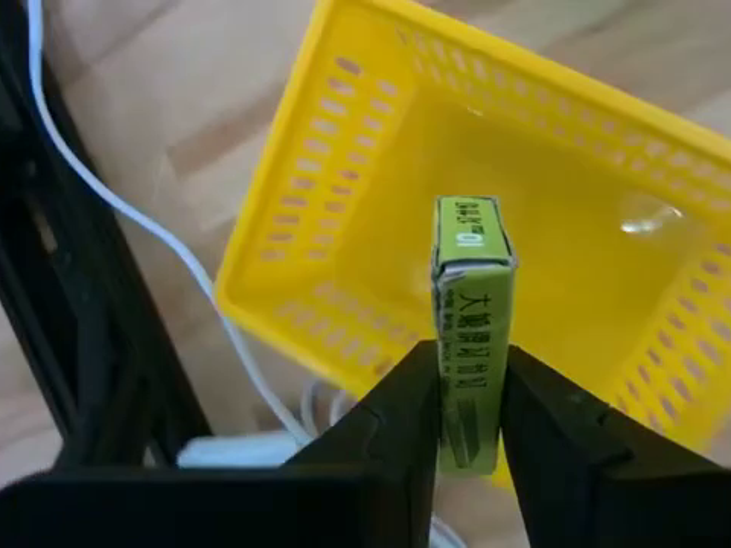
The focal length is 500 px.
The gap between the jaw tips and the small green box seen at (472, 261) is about 39 mm.
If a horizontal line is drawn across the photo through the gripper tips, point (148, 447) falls below it.
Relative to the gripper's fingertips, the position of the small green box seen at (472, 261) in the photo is higher.
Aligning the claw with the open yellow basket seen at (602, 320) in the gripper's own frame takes 57 mm to the right and 23 mm down.
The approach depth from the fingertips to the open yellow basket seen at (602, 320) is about 72 mm.
